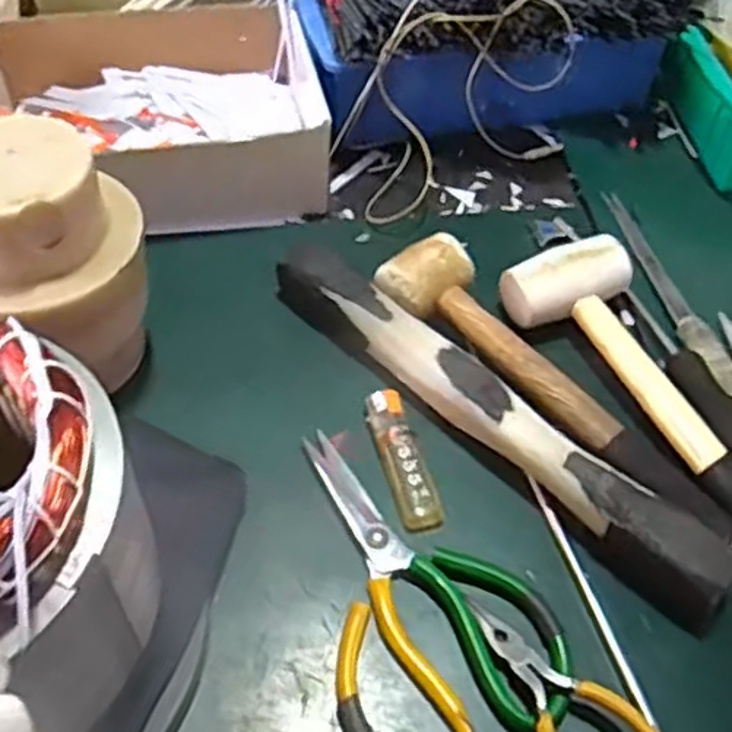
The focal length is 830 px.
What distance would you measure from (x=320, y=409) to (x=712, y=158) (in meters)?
0.398

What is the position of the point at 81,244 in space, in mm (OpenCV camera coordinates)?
(-146, -62, 422)

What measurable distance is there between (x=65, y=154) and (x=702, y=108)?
1.672 ft

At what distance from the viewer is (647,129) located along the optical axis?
0.695 metres

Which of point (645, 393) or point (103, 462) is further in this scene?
point (645, 393)

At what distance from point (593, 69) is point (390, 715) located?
1.804 feet

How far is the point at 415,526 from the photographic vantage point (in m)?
0.454

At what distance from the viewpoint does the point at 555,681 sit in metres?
0.396

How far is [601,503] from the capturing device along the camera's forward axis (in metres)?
0.431

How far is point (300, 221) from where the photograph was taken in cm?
61.4

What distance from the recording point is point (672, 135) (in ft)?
2.276

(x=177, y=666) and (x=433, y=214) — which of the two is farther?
(x=433, y=214)

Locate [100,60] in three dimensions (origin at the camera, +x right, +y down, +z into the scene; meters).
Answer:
(-0.218, -0.251, 0.669)

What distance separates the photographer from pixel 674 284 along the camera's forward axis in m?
0.572

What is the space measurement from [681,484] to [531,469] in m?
0.086

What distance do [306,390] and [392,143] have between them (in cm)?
26.4

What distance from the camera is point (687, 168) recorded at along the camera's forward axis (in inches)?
25.97

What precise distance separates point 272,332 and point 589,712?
28.5 cm

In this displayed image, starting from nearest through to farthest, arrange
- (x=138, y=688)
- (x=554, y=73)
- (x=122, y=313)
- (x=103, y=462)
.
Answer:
1. (x=103, y=462)
2. (x=138, y=688)
3. (x=122, y=313)
4. (x=554, y=73)

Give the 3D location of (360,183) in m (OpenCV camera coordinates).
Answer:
(-0.005, -0.144, 0.645)

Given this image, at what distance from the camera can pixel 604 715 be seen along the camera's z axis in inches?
15.84

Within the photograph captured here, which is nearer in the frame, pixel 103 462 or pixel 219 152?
pixel 103 462

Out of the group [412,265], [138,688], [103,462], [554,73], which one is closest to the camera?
[103,462]
